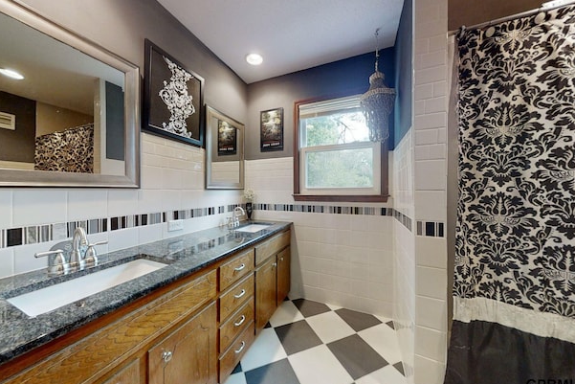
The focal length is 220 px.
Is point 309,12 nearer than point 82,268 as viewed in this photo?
No

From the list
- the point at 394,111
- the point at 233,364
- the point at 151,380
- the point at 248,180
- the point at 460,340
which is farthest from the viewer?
the point at 248,180

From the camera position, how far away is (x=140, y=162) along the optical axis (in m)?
1.37

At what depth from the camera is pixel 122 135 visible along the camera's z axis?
1273 millimetres

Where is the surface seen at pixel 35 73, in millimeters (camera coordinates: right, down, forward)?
(-1136, -536, 954)

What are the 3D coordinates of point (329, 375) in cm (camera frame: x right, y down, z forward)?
(27, 119, 143)

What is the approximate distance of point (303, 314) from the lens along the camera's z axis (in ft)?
6.82

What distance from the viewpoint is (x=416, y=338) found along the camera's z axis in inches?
44.6

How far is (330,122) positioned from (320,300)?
1.89 meters

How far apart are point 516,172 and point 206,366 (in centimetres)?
175

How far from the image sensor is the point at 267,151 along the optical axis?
8.19 feet

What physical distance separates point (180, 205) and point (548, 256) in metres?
2.08

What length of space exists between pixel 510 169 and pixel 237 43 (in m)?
2.11

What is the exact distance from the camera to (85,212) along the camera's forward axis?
1119mm

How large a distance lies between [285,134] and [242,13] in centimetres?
111

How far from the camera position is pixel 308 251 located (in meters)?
2.34

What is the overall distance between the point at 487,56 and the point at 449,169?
1.74ft

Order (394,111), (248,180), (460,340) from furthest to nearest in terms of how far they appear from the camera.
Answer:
(248,180) > (394,111) > (460,340)

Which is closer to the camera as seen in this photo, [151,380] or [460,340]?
[151,380]

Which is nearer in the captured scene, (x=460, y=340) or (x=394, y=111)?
(x=460, y=340)

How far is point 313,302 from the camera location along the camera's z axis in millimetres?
2313

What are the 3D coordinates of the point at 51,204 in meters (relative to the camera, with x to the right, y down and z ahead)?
(-1.10, 0.06, 1.00)

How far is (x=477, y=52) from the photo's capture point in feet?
3.29
